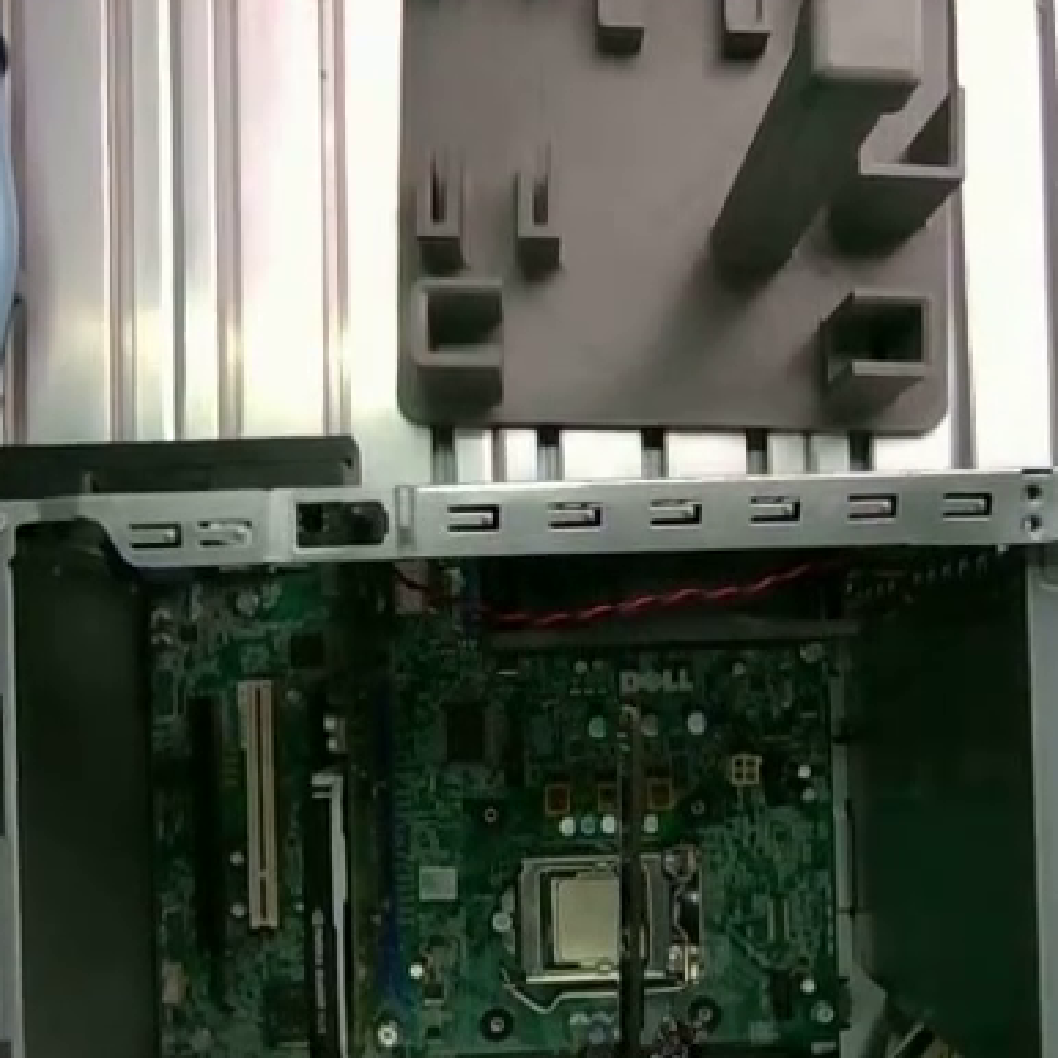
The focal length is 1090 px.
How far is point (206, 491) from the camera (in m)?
0.233
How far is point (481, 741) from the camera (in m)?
0.391
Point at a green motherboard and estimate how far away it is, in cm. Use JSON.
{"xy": [396, 793], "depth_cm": 38.9}
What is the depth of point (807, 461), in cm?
41.2
